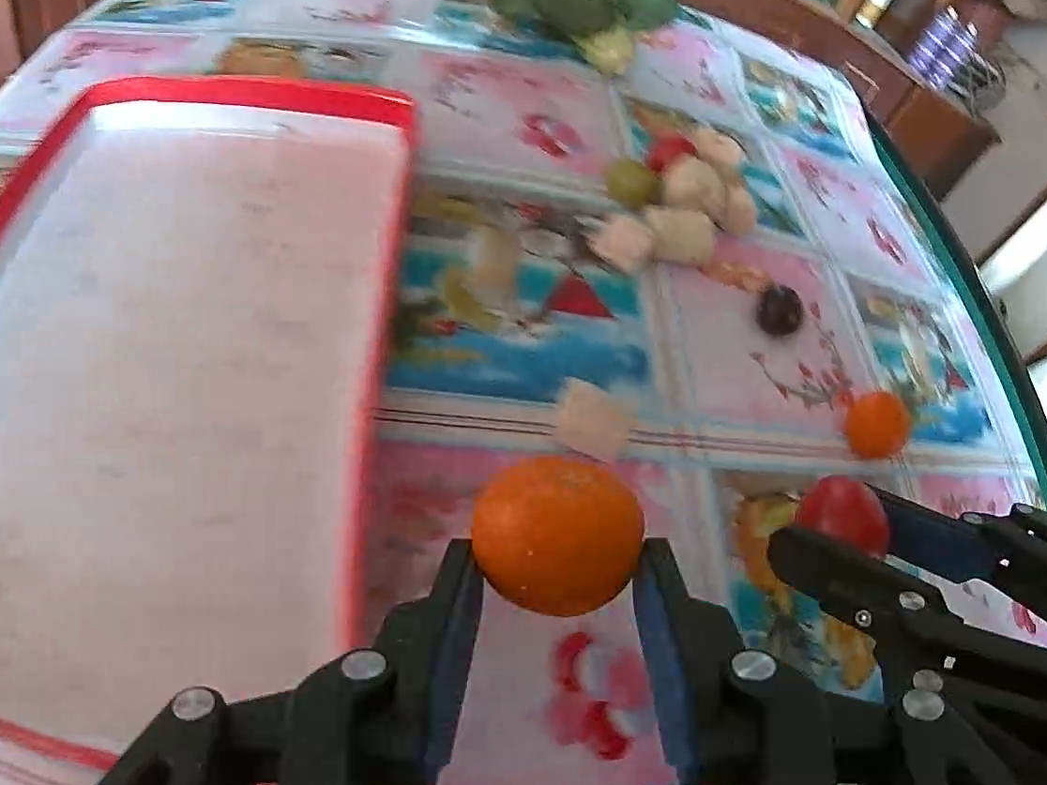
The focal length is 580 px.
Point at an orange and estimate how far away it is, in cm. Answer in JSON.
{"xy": [560, 529], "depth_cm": 10.6}
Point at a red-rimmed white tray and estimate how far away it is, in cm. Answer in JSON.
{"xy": [112, 495], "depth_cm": 14.9}
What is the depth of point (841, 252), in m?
0.362
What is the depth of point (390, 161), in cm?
25.7
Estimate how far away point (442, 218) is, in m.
0.257
